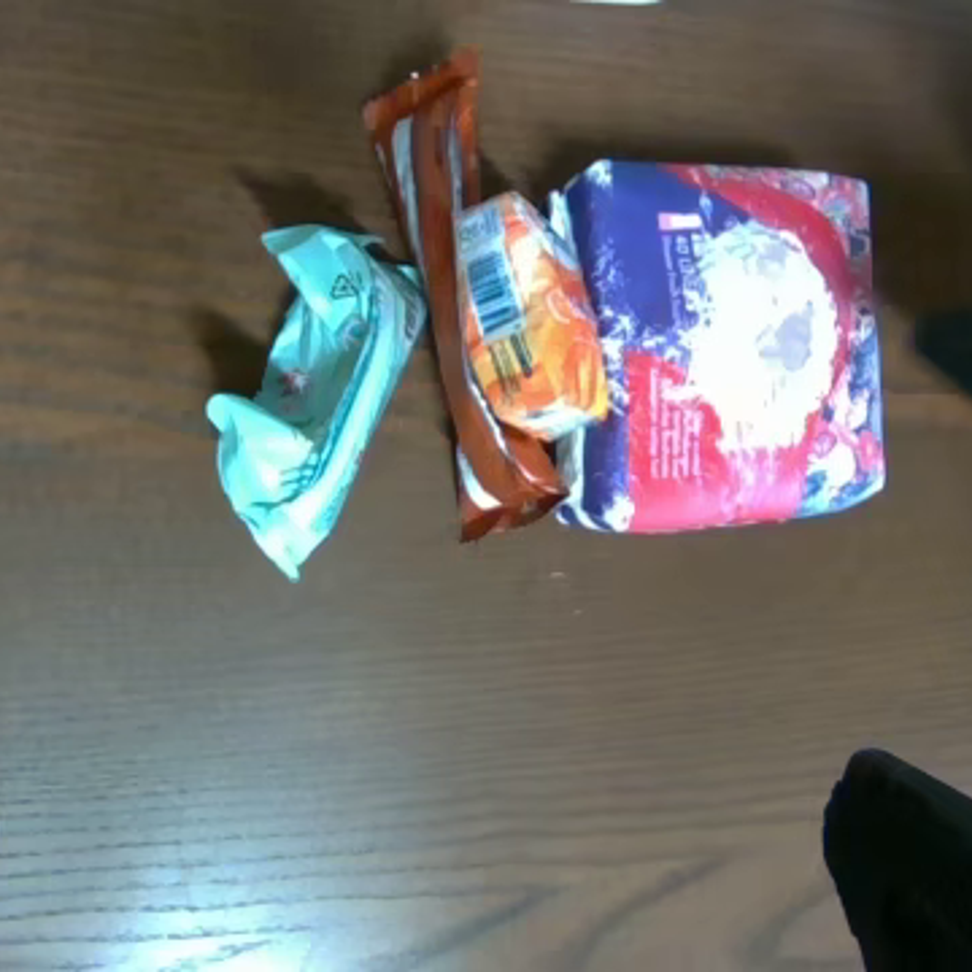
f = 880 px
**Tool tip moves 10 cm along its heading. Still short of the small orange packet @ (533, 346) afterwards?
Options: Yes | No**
Yes

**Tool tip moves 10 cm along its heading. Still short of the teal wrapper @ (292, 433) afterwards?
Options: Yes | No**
Yes

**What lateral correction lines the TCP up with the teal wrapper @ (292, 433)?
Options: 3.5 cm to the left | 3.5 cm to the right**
3.5 cm to the left

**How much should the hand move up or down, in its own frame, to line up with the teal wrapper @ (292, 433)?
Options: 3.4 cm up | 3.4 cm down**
3.4 cm down

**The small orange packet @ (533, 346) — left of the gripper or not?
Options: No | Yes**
No

